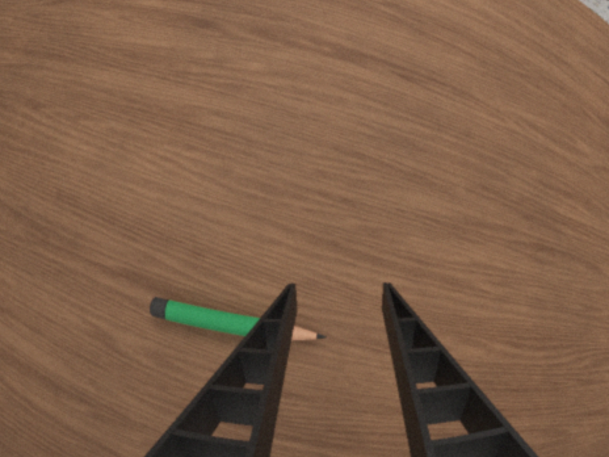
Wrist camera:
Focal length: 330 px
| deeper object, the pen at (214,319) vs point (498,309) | point (498,309) |
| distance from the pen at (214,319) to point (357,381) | 3.1 inches |
